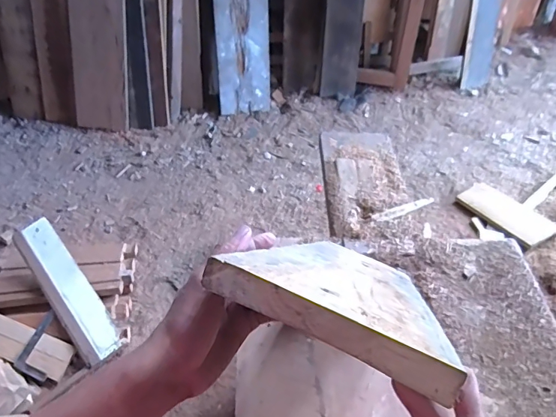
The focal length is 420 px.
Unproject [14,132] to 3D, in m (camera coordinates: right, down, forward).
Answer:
(-1.392, -0.402, 2.154)

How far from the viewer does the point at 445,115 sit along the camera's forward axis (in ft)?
7.690

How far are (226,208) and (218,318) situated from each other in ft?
5.118

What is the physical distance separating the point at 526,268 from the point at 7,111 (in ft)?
8.242

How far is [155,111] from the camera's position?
219.9cm

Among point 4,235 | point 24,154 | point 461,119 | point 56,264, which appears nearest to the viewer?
point 56,264

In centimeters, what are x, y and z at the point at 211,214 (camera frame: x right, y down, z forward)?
(-29.9, 2.8, 186.4)

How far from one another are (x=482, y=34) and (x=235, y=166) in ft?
5.074

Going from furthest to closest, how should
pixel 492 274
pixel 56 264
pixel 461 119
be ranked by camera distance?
1. pixel 461 119
2. pixel 56 264
3. pixel 492 274

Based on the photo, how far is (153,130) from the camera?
7.204 feet

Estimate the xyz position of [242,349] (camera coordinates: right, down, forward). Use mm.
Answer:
(-66, 262, 783)

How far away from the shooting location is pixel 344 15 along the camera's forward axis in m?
2.193

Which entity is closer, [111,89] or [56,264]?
[56,264]

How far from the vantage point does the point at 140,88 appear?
2129 millimetres

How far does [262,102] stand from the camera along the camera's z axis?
2.317 m

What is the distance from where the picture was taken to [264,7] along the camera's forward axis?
2.129m

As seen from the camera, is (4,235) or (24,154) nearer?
(4,235)

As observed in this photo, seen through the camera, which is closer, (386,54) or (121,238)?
(121,238)

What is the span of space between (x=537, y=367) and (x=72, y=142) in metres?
2.127

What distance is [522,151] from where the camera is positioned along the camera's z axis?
7.163 feet

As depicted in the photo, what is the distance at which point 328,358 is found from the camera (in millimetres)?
784

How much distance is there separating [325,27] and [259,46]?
1.173ft

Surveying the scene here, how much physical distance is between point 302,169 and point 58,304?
3.982ft
